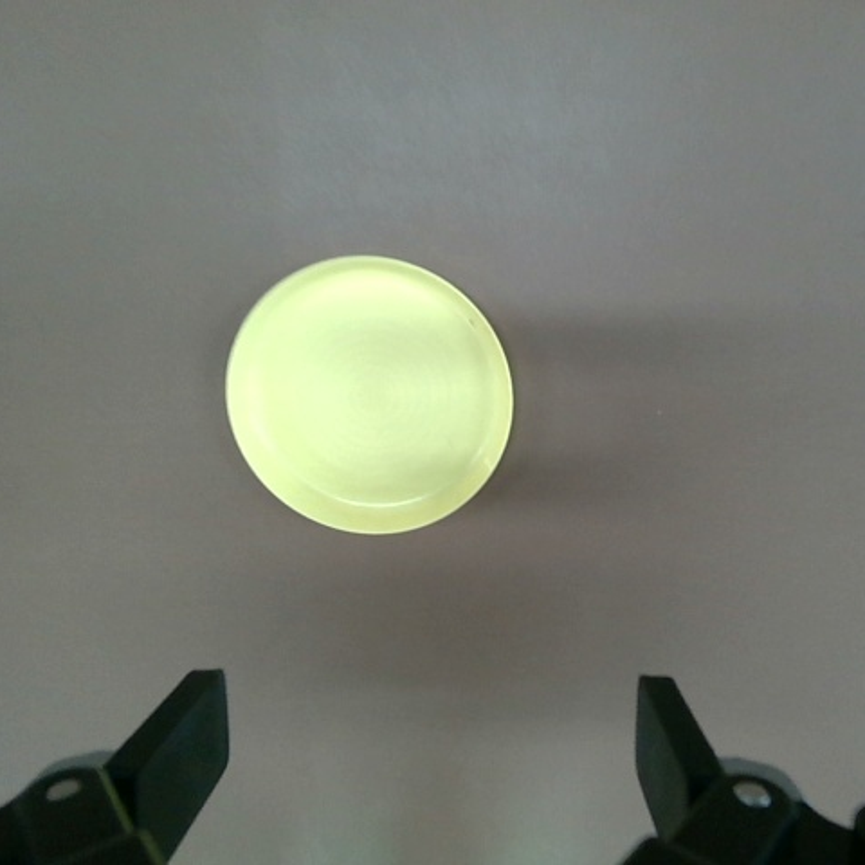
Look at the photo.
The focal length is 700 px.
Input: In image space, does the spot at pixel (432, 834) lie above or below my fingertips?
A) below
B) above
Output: A
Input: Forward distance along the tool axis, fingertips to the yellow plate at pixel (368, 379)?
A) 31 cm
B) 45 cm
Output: A
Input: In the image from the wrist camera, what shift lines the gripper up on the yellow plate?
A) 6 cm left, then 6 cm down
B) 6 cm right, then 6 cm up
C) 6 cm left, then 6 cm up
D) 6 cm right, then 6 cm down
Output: C
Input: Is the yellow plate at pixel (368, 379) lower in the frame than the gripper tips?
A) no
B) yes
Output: A
